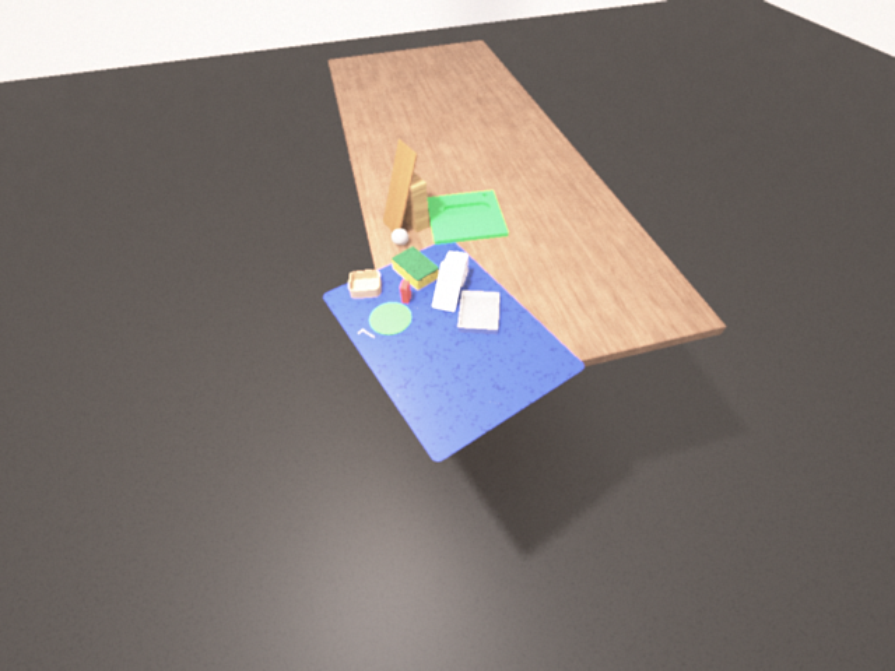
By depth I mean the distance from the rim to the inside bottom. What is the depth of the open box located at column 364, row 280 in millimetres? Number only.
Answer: 25
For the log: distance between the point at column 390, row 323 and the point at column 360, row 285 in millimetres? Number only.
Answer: 149
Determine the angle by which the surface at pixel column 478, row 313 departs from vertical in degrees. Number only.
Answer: 90
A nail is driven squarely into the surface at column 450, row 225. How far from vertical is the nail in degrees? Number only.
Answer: 0
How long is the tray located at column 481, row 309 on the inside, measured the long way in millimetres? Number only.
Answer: 102
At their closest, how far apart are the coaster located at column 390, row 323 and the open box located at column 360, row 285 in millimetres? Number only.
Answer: 32
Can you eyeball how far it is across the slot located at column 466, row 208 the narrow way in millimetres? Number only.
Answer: 47
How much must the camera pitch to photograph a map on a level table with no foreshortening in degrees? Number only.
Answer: 38
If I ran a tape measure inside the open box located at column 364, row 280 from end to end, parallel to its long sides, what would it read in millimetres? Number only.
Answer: 67
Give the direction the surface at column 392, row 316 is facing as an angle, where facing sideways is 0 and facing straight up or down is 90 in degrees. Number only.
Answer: 90
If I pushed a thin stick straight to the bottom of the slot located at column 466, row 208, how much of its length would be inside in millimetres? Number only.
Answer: 10
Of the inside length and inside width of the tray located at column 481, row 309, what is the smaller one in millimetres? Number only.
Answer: 79
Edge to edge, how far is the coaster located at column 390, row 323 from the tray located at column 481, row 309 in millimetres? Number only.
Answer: 108
